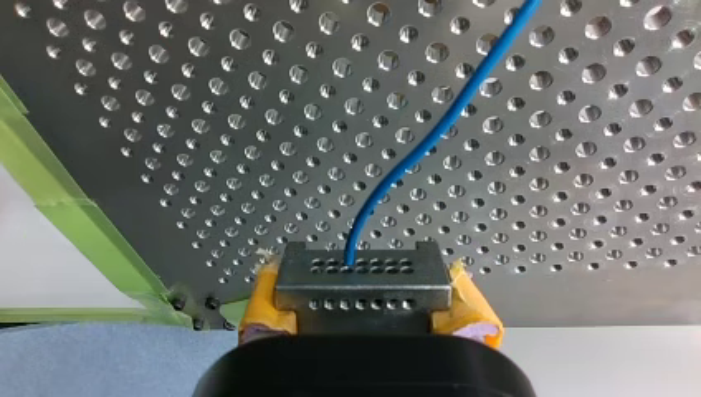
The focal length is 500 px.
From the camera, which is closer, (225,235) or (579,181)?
(579,181)

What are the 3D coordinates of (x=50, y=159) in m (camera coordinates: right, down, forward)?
(-0.173, -0.030, 0.286)

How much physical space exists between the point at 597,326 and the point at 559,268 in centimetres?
7.4

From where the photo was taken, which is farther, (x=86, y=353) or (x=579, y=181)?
(x=86, y=353)

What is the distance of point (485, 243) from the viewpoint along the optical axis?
0.968ft

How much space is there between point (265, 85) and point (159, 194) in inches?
4.40

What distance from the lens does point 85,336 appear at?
1.546 feet

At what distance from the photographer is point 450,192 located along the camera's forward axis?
0.269m

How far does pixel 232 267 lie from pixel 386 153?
153mm

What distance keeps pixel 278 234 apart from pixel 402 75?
0.139m

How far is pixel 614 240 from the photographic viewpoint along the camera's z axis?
276 millimetres

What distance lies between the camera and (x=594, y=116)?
0.721ft

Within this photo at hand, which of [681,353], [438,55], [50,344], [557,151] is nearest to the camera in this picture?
[438,55]

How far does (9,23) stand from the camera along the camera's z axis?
8.77 inches

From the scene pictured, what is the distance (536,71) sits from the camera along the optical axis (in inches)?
8.20

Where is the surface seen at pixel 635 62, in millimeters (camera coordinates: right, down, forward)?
(113, -60, 199)

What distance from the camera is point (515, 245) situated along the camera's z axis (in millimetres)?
292

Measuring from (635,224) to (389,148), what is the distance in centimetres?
13.8

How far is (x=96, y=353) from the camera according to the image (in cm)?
48.7

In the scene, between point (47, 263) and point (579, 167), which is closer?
point (579, 167)

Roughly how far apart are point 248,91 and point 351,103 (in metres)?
0.048

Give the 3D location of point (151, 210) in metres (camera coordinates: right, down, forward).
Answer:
(-0.125, -0.001, 0.311)

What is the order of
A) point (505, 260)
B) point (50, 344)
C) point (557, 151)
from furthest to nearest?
point (50, 344) > point (505, 260) > point (557, 151)
